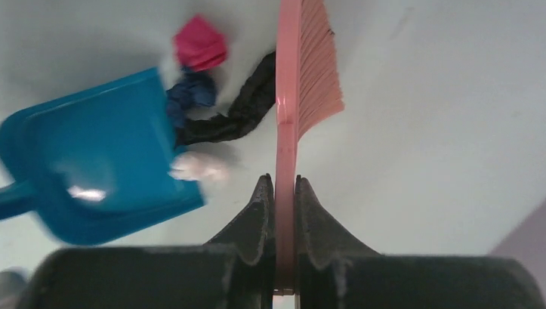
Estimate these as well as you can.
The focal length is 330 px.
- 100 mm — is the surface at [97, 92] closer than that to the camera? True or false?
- false
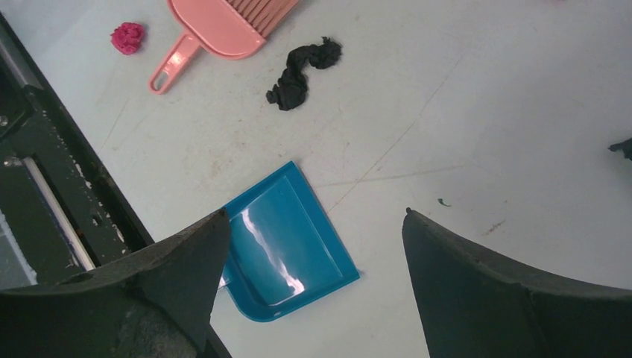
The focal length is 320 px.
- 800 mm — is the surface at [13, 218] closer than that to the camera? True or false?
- true
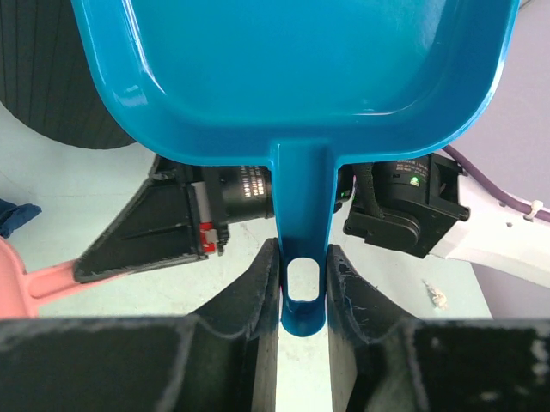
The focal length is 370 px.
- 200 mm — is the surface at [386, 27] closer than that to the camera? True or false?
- true
